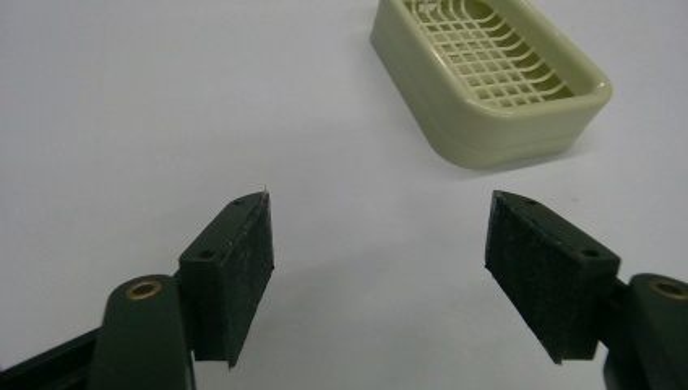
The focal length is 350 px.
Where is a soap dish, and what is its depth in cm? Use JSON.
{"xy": [487, 77], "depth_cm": 18.6}
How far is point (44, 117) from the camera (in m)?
0.159
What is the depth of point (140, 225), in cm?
13.5
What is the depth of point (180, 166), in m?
0.152
